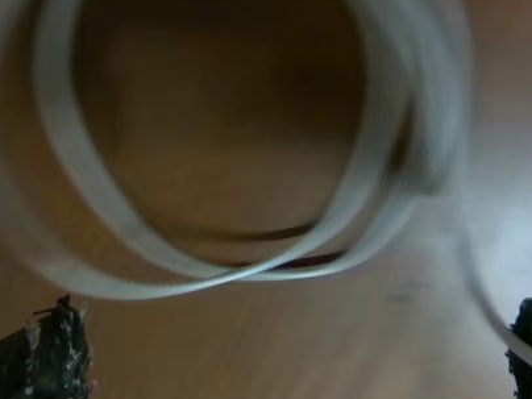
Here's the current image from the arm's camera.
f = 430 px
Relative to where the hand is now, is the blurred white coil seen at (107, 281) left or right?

left

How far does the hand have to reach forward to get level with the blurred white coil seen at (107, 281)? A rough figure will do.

5 cm

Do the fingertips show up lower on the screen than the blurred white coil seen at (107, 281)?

yes

